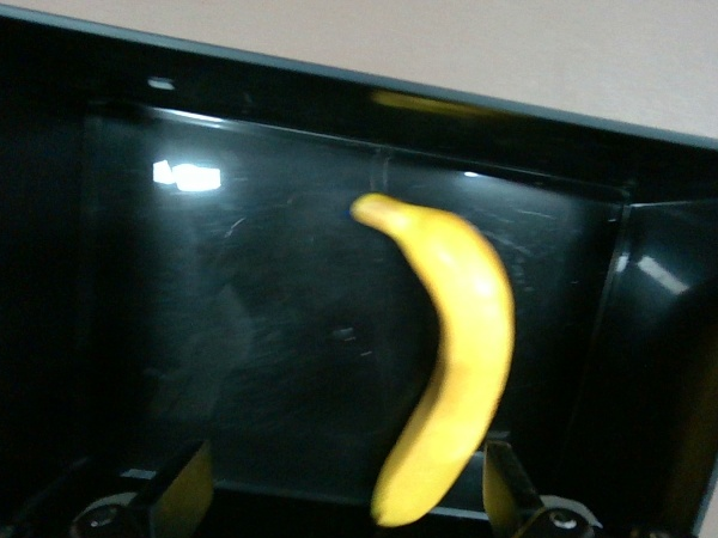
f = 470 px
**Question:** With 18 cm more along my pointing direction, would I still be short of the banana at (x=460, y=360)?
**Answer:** no

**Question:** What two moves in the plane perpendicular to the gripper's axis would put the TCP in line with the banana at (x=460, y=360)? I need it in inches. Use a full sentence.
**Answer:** To line the gripper up with the banana at (x=460, y=360) in its own frame, it should move 2.1 in right and 0.8 in up.

